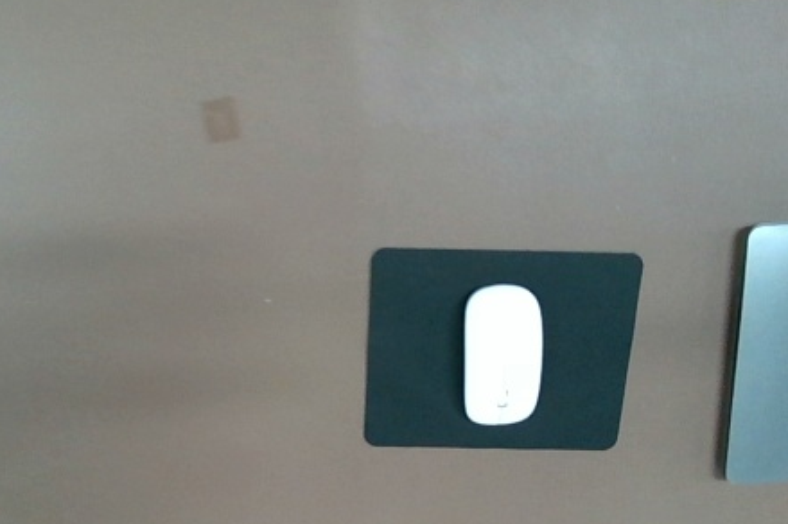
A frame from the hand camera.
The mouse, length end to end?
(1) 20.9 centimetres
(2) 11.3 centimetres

2

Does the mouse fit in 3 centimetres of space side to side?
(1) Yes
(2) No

2

